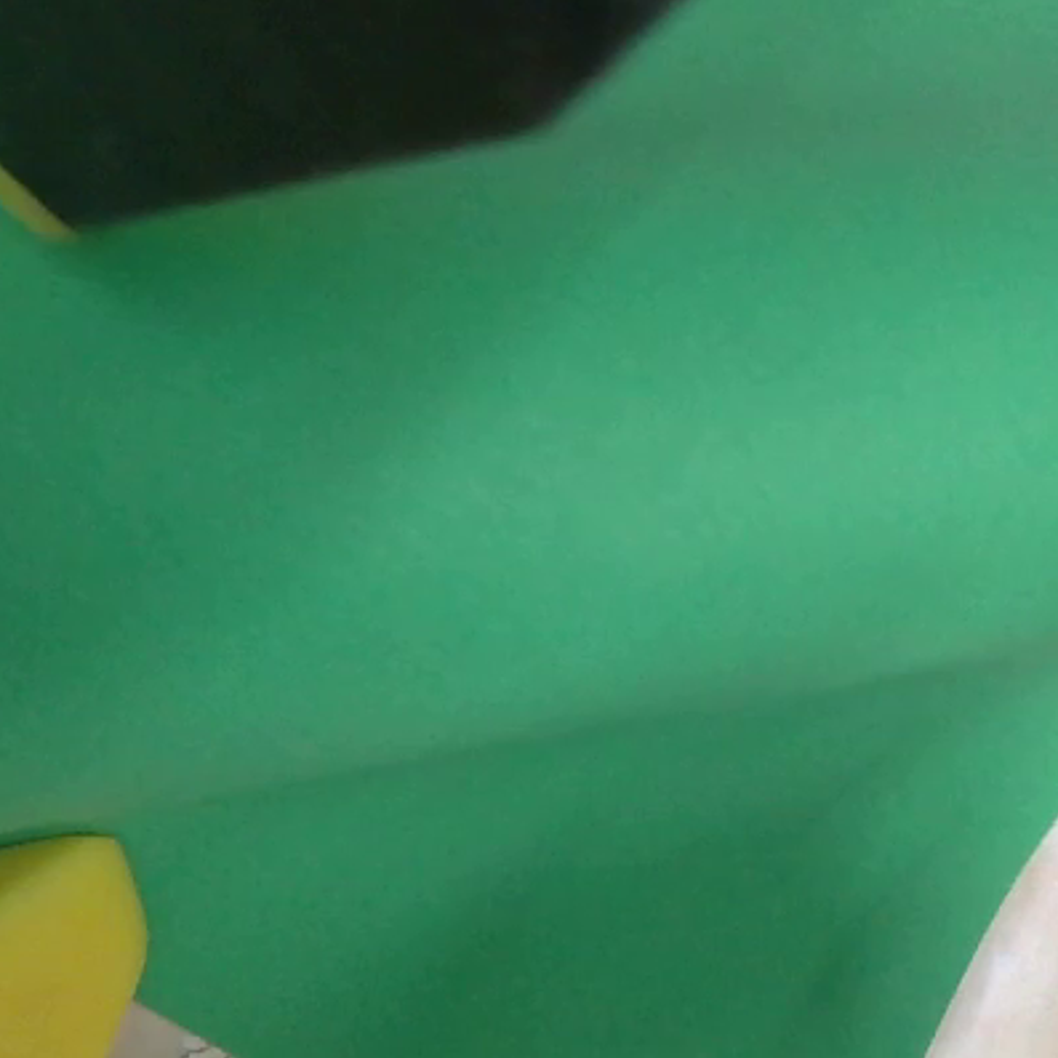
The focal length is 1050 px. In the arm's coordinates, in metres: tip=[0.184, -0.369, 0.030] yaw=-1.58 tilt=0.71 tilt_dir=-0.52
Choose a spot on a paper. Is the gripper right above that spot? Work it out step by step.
Paper: at (659, 534)
Where the gripper would land: (589, 864)
Error right in the image ≈ 0.004 m
Error up in the image ≈ 0.033 m
Image right, in the arm's axes = (cos(yaw), sin(yaw)) = (cos(-1.58), sin(-1.58)) = (-0.009, -1.000)
Image up, in the arm's axes = (-sin(yaw), cos(yaw)) = (1.000, -0.009)
Move = error right × image right + error up × image up = 0.004 × (-0.009, -1.000) + 0.033 × (1.000, -0.009) = (0.033, -0.004) m
Goal = tip + move = (0.184, -0.369) + (0.033, -0.004) = (0.217, -0.373) m
Distance to move = √(0.033² + (-0.004)²) = 0.033 m
Lined up (within 0.02 m)? 0.033 ≥ 0.02, so no
